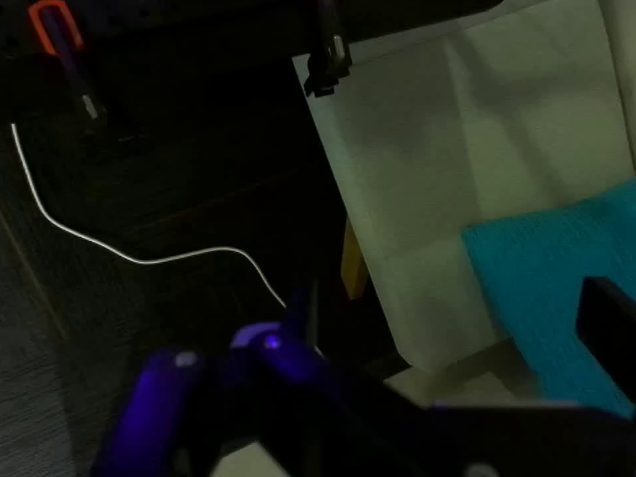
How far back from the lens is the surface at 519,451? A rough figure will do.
8cm
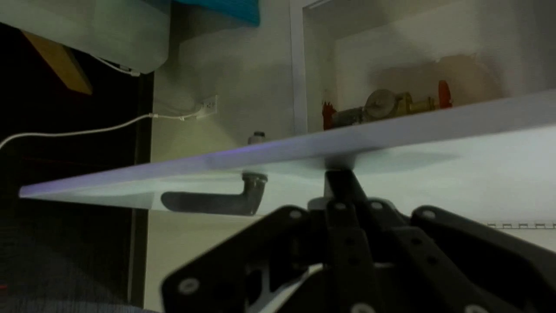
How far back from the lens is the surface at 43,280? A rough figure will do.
117cm
